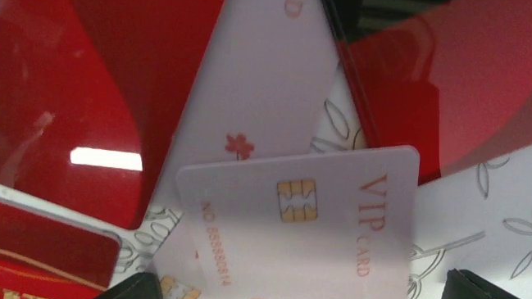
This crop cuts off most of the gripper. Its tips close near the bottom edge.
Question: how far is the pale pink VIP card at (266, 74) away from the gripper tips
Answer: 2.3 in, roughly.

